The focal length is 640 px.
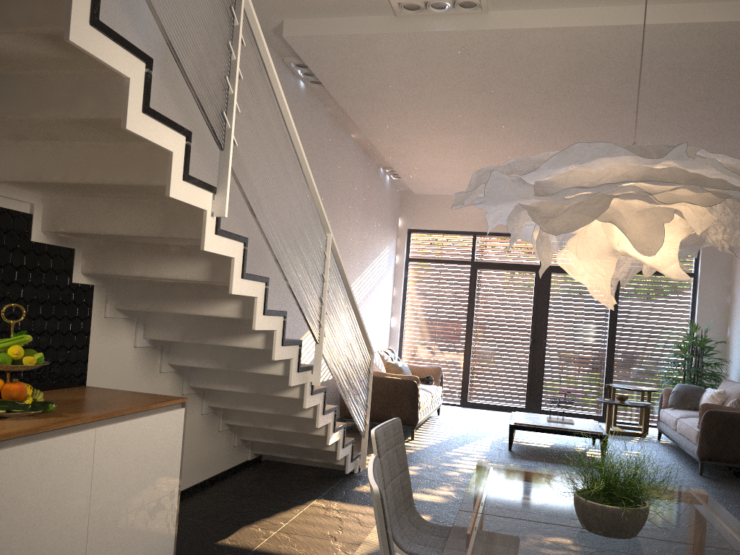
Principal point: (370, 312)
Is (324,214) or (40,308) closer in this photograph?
(40,308)

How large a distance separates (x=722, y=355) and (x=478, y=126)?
5.70m

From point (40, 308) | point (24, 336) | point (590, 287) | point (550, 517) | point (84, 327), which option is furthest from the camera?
point (84, 327)

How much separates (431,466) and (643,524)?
13.4ft

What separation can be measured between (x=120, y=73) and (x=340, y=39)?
3.02 m

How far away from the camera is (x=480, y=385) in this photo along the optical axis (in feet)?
34.7

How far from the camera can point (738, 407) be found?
665cm

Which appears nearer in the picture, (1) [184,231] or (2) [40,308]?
(1) [184,231]

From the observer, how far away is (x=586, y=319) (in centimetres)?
1022

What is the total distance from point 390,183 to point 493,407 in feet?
13.0

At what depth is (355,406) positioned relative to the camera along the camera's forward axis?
202 inches

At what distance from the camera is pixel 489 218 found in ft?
7.78

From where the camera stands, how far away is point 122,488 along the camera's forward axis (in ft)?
9.02

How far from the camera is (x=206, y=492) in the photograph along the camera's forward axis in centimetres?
465

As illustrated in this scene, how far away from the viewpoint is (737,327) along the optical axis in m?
9.14

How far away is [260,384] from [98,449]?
5.69 feet

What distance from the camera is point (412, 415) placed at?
7288mm

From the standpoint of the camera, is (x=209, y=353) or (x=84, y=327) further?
(x=209, y=353)

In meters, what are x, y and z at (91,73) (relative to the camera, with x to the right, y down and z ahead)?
(-0.98, -0.84, 2.24)

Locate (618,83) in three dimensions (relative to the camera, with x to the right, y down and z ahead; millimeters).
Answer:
(2026, -1871, 5223)

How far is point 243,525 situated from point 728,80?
4876 millimetres

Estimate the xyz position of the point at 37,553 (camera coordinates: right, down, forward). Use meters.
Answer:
(-1.19, 0.86, 2.29)

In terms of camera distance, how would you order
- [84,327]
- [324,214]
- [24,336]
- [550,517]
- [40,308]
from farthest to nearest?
[324,214] → [84,327] → [40,308] → [24,336] → [550,517]
